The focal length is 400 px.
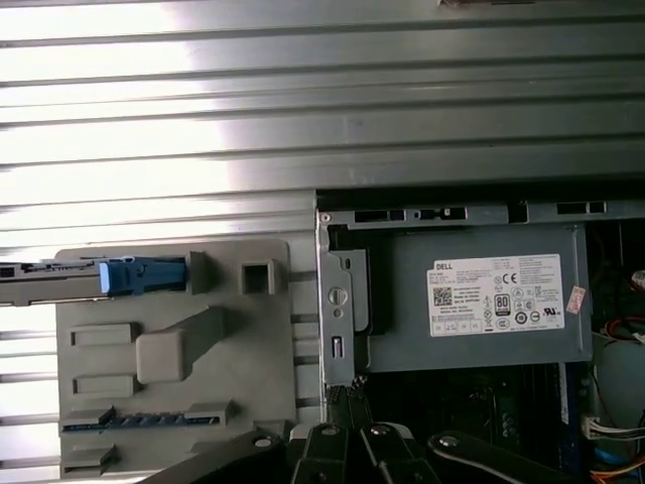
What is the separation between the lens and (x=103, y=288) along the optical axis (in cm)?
21.3

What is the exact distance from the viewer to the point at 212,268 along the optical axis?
37.1cm

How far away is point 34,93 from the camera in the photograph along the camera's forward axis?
0.380 metres

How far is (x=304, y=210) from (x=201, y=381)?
0.610 feet

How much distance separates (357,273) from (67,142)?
333 mm

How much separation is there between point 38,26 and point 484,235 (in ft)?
1.468

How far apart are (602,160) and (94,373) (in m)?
0.524

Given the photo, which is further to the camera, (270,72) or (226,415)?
(270,72)

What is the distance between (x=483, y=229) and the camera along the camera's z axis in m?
0.224

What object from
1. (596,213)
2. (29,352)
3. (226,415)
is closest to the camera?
(596,213)

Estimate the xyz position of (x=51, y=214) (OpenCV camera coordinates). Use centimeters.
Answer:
(-25.9, -3.1, 37.7)

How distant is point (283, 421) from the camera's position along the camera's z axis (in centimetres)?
36.5

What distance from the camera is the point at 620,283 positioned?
1.078ft

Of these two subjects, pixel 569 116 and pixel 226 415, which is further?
pixel 569 116

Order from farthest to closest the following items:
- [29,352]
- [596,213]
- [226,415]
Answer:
[29,352]
[226,415]
[596,213]

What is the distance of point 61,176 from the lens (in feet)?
1.239

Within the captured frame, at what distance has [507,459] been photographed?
0.097 m

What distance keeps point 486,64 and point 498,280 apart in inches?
10.41

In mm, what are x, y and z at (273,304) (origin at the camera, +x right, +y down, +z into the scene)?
(-46, 53, 372)

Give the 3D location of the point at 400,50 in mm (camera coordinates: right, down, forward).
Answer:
(76, -191, 386)

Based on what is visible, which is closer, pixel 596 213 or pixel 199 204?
pixel 596 213

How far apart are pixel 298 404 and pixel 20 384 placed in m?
0.262

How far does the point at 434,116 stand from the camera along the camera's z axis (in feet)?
1.264
